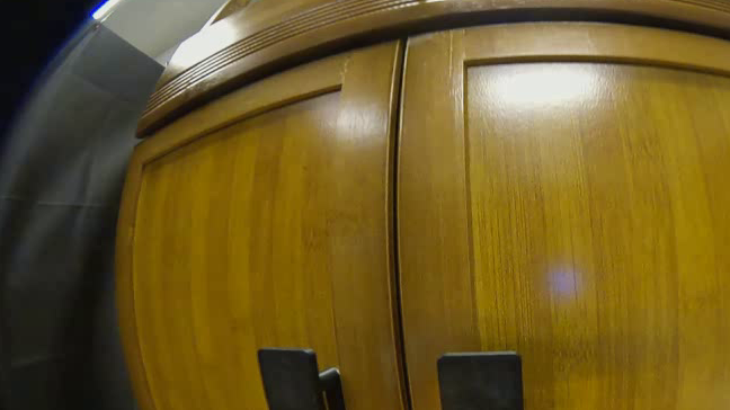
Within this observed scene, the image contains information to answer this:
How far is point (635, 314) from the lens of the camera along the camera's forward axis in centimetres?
11.2

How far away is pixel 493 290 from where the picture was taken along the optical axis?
14.1 centimetres

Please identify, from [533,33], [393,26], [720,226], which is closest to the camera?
[720,226]

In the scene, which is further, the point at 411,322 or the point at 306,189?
the point at 306,189

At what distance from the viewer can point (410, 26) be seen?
20.0cm

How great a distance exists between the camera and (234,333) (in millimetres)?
201

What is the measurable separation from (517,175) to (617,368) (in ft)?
0.359

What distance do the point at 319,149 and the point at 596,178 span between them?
142 mm

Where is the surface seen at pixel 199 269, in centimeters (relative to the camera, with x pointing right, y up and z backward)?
(-11.4, -3.9, -22.4)

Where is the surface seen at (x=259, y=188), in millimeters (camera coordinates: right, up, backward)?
(-65, 14, -214)

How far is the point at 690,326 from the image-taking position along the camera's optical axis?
3.90 inches

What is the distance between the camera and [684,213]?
0.113 metres

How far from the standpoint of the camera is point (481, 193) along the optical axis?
15.4 cm

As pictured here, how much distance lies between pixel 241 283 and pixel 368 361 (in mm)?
96

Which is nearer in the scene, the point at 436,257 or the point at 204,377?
the point at 436,257

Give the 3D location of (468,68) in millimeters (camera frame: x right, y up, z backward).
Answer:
(46, 84, -174)

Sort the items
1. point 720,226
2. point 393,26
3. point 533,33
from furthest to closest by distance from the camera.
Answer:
point 393,26, point 533,33, point 720,226

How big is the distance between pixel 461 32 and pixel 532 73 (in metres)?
0.054

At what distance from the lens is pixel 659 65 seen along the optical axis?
133 millimetres

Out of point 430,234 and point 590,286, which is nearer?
point 590,286

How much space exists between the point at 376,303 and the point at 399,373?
3.9 cm

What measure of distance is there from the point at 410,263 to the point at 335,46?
0.551 feet

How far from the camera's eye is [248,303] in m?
0.200
